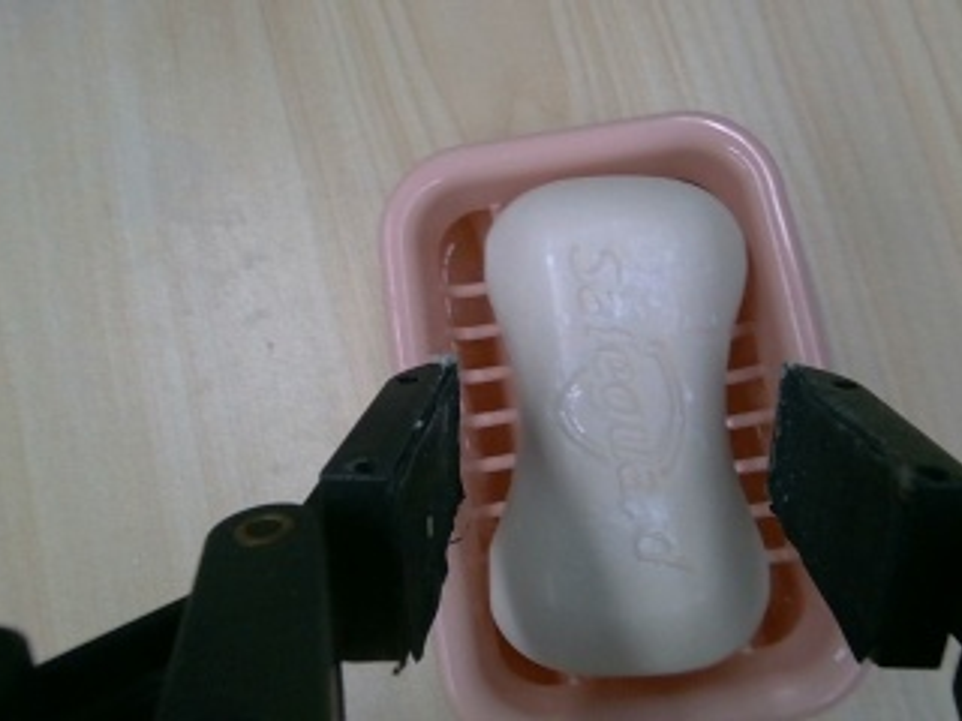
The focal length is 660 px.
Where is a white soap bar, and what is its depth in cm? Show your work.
Location: (629, 578)
Edge pixels: (622, 178), (631, 673)
Size in pixels = sqrt((631 - 622)^2 + (673 - 178)^2) = 495 px
Physical size ≈ 8.9 cm
Distance = focal length * physical size / size in pixels = 660 * 8.9 / 495 = 11.9 cm
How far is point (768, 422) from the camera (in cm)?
13.9
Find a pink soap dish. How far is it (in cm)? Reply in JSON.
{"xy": [789, 671], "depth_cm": 12.2}
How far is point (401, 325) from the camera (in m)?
0.130
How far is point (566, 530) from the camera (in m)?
0.111
